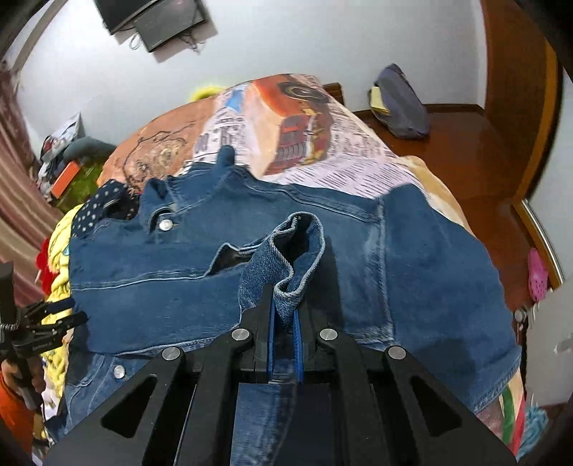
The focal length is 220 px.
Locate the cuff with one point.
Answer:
(294, 258)

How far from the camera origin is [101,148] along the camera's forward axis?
1.162m

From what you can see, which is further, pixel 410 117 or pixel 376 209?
pixel 410 117

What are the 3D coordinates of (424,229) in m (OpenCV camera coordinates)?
(0.112, -0.005, 0.145)

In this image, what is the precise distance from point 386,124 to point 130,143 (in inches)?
51.91

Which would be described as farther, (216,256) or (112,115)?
(112,115)

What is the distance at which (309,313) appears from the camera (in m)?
0.089

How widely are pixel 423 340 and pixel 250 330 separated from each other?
12.0cm

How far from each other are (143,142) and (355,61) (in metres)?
1.262

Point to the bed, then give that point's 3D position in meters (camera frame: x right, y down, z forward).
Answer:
[322, 143], at (0.080, -0.172, 0.379)

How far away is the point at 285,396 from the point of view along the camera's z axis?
122 millimetres

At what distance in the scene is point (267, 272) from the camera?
4.65 inches

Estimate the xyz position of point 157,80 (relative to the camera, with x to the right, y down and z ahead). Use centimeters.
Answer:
(-77.7, -100.1, 98.5)

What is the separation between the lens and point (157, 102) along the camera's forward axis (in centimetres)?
111.0

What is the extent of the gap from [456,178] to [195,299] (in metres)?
1.191

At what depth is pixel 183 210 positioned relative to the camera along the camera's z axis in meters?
0.282

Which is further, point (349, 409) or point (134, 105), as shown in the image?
point (134, 105)

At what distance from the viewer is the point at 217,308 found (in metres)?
0.183

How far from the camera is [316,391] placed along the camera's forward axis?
12.1 centimetres
